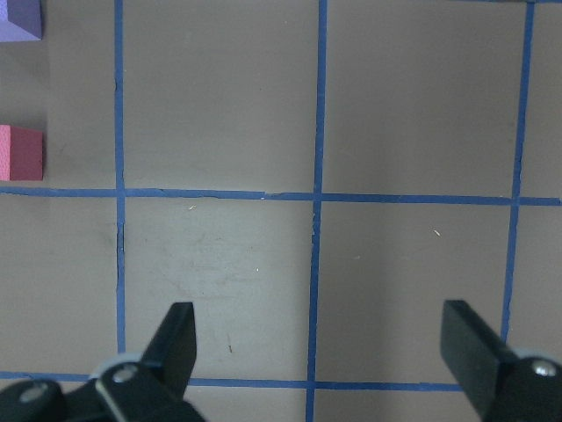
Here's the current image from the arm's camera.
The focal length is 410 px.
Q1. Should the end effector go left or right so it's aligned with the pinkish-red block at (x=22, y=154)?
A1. left

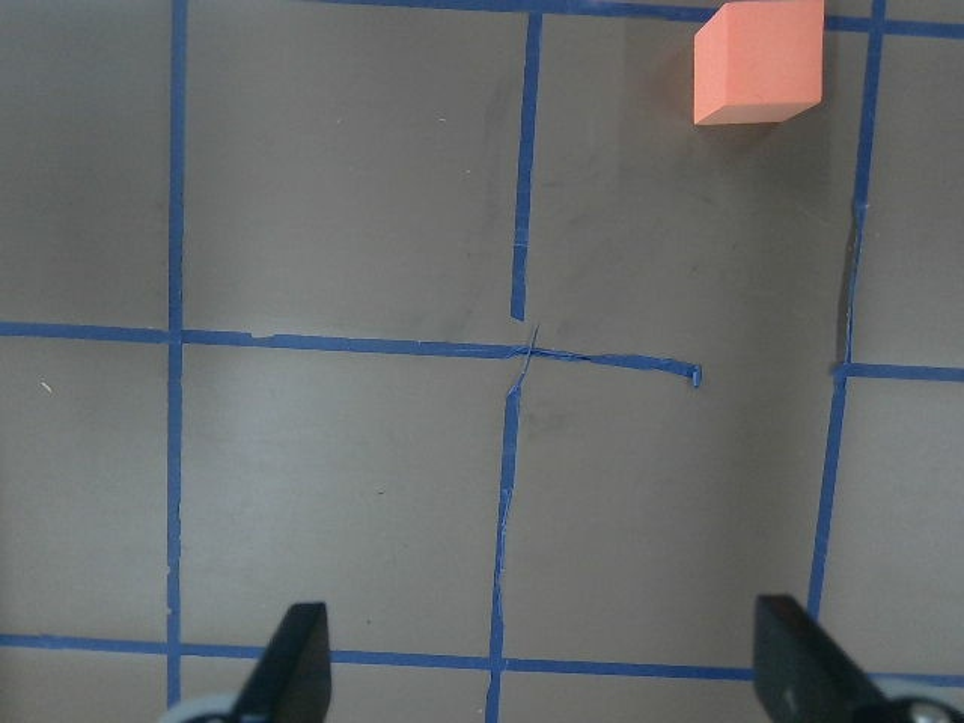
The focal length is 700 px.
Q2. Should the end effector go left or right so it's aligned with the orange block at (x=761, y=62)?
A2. right

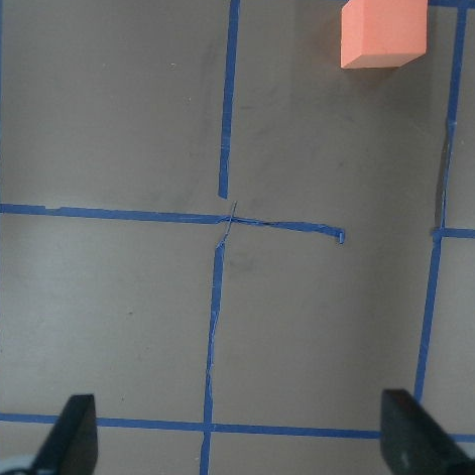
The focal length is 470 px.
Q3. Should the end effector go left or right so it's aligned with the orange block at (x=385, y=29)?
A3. right

